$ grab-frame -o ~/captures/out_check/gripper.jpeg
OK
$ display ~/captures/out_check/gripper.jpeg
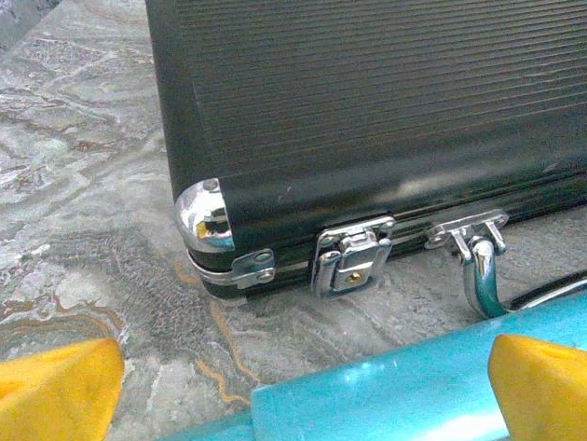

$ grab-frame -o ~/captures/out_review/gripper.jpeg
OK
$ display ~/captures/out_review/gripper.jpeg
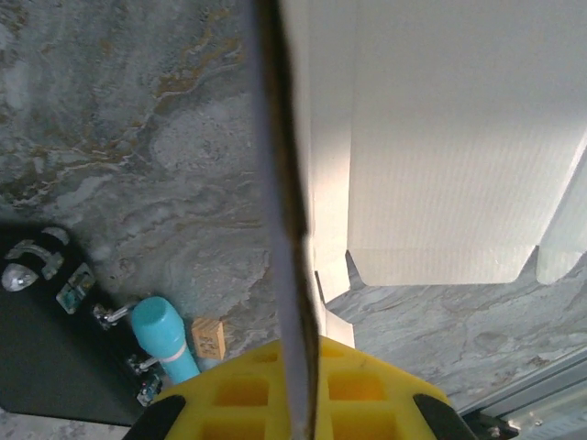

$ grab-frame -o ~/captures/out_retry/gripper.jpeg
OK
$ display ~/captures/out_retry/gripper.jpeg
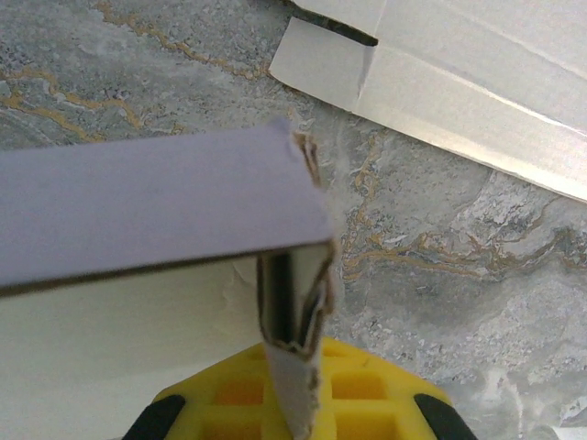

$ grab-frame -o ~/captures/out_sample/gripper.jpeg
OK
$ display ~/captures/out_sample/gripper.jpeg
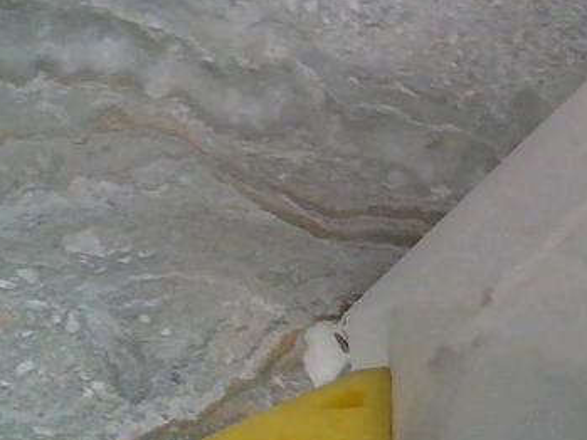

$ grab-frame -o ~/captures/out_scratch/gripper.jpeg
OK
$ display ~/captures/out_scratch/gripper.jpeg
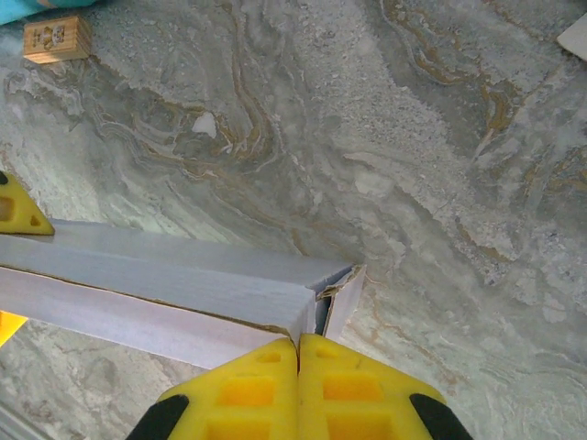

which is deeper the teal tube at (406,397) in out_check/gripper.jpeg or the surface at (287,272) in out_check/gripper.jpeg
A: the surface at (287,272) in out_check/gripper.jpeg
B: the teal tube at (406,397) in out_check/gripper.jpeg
A

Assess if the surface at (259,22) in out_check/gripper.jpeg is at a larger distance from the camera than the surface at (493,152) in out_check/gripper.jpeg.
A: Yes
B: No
A

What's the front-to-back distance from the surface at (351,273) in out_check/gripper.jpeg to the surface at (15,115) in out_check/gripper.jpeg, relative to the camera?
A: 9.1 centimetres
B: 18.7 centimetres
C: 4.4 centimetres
A

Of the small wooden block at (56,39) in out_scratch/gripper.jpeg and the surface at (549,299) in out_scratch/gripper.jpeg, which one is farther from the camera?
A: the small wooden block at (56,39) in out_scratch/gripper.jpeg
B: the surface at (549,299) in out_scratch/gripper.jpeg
A

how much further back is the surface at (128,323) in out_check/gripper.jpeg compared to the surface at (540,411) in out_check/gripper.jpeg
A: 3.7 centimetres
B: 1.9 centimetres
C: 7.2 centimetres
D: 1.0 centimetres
C

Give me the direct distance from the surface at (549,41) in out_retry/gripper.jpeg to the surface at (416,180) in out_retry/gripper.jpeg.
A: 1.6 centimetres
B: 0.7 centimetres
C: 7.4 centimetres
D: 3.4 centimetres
C

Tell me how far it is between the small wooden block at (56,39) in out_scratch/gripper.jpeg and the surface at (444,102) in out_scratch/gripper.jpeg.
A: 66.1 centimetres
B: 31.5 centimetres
B

